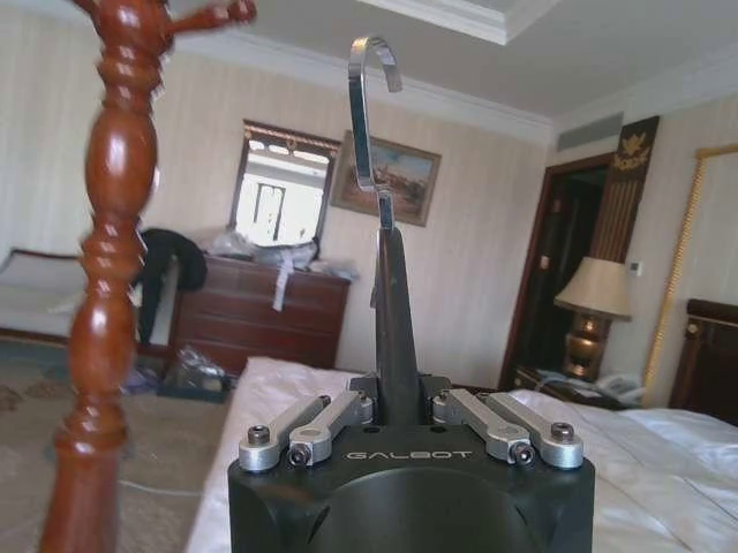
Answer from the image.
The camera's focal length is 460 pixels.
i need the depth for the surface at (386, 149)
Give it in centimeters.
369.7
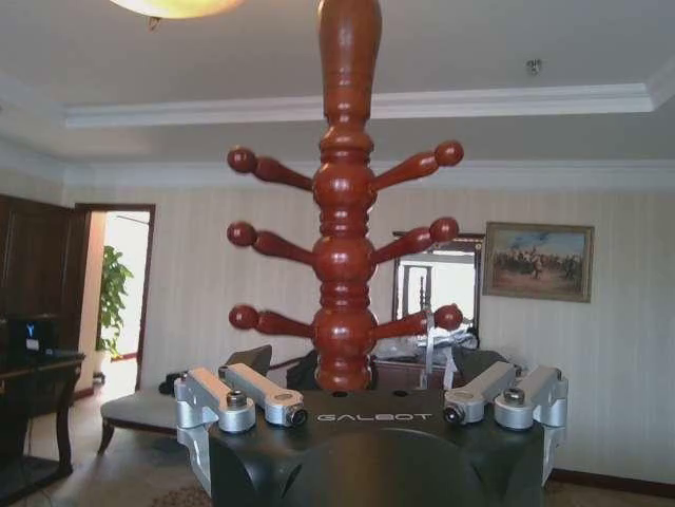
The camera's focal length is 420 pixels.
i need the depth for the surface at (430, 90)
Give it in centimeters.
253.9
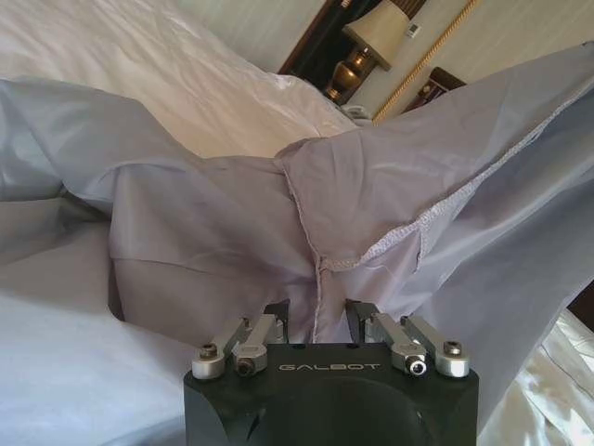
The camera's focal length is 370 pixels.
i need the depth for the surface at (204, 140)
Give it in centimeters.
59.4
